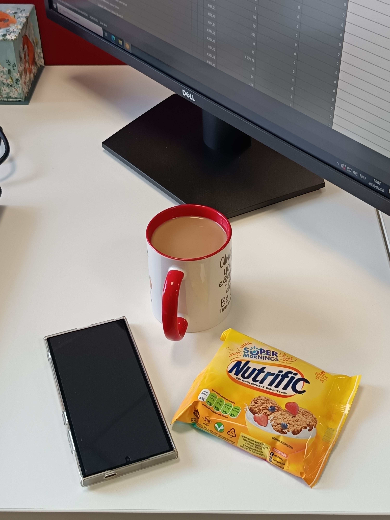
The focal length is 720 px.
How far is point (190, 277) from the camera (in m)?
0.662
